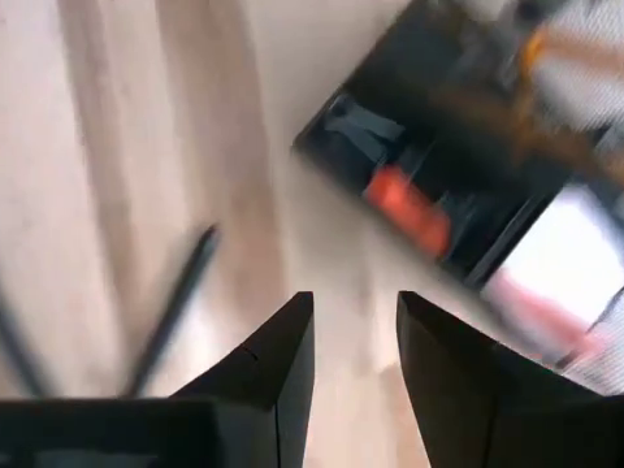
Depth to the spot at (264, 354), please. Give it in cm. 7.1 centimeters, roughly.
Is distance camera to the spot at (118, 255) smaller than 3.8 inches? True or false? false
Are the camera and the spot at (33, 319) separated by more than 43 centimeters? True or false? false
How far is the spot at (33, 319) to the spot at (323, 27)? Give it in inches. Roughly 7.8 inches in a straight line.
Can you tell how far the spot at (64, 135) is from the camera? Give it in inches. 7.7 inches.
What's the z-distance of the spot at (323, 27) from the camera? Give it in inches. About 8.3 inches.
